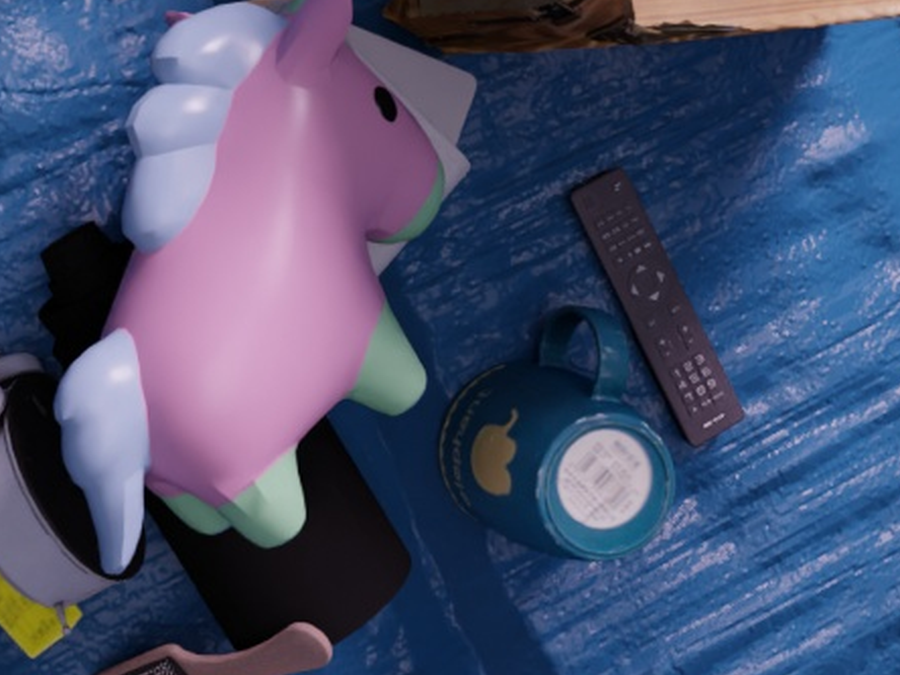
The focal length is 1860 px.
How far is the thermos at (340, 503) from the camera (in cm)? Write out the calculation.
Edges: (84, 223), (344, 641)
Real size parallel to the image plane ≈ 21.0 cm
Apparent size = √((344 − 84)² + (641 − 223)²) = 492 px
Distance from the camera = focal length × real size ÷ apparent size = 1860 × 21.0 ÷ 492 = 79.4 cm
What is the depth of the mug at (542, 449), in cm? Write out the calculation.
Edges: (576, 305), (576, 559)
Real size parallel to the image plane ≈ 11.3 cm
Apparent size = 559 − 305 = 254 px
Distance from the camera = focal length × real size ÷ apparent size = 1860 × 11.3 ÷ 254 = 82.7 cm
